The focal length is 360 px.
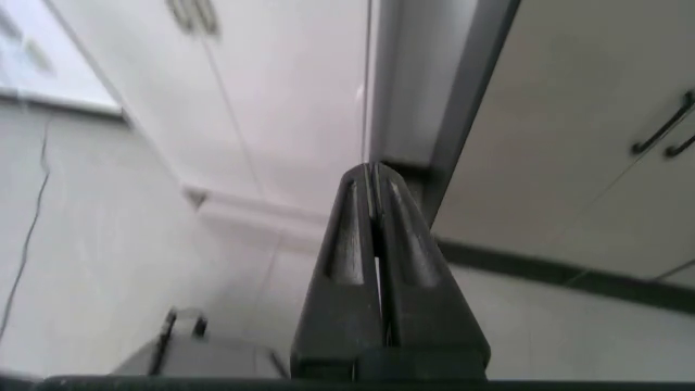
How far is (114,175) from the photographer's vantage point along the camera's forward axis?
123.8 centimetres

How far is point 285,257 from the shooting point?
1.063 meters

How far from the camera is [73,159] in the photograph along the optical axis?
1.284 meters

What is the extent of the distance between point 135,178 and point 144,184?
0.155 feet

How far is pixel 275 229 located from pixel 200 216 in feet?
0.829

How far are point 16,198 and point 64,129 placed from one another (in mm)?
302

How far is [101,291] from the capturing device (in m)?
1.045

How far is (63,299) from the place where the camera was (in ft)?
3.416

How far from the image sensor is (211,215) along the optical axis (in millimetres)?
1138

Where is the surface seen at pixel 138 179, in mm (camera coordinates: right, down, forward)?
(-716, -50, 1222)

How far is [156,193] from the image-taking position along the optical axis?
1.191m

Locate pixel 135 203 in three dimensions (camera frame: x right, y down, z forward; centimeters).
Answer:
(-70.0, 3.2, 117.6)

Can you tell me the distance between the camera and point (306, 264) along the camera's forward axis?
104.3cm

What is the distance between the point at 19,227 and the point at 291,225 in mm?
902

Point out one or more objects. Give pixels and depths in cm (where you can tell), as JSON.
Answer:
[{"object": "floor", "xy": [109, 240], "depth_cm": 111.4}, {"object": "black cabinet", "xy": [565, 141]}]
